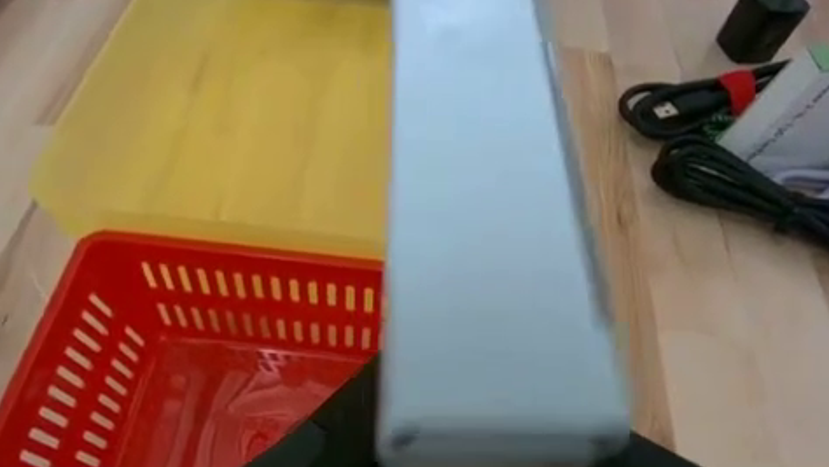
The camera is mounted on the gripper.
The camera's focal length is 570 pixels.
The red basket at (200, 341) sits 0.16m from the gripper's fingertips.
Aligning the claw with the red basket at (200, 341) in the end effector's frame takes 0.09m to the left and 0.05m down.
